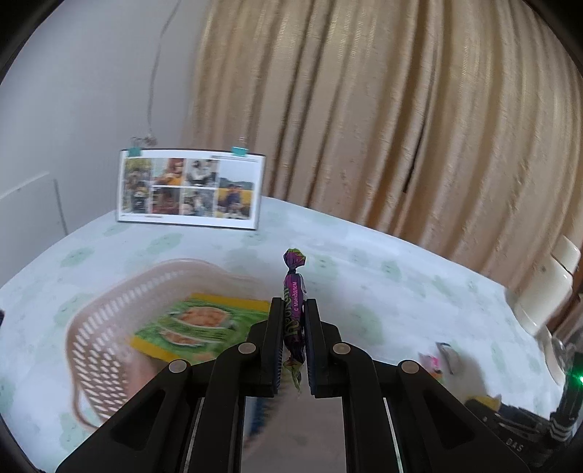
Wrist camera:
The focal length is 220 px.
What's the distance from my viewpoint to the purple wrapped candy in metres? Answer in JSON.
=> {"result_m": 0.119}
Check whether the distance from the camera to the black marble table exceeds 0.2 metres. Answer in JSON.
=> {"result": null}
